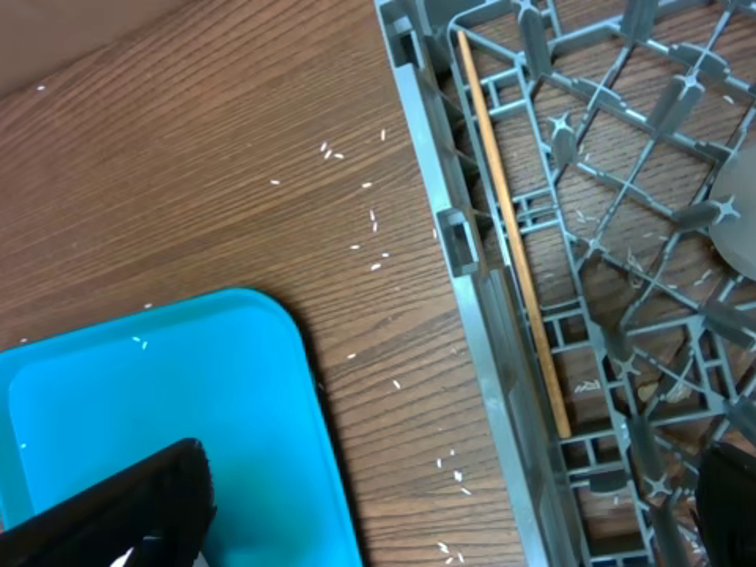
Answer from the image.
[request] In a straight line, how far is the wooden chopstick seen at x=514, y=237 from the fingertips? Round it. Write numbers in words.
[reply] twenty-one centimetres
